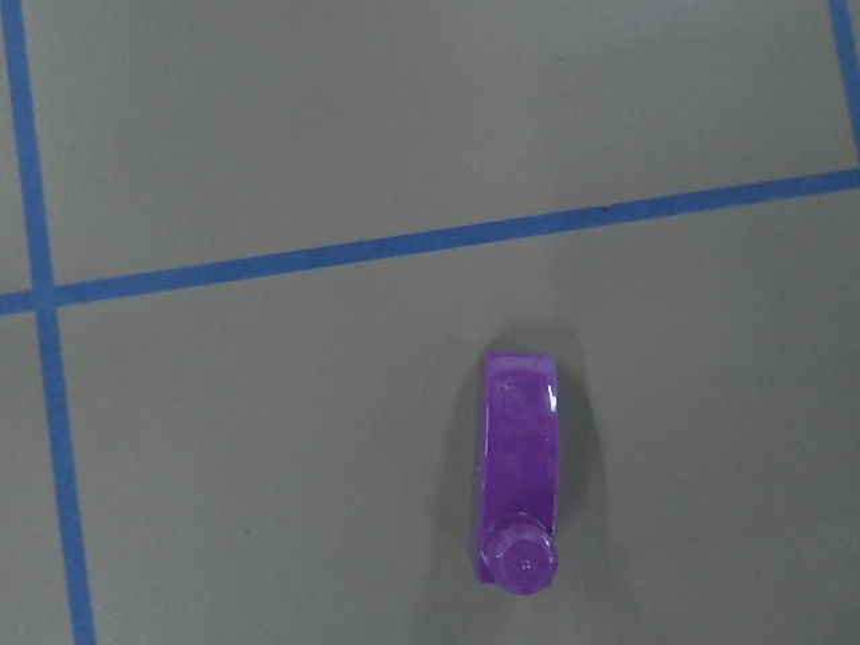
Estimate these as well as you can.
How about the purple block, does it exceed 1 cm across? Yes
How long do you think the purple block is? I need it in centimeters. 9.6
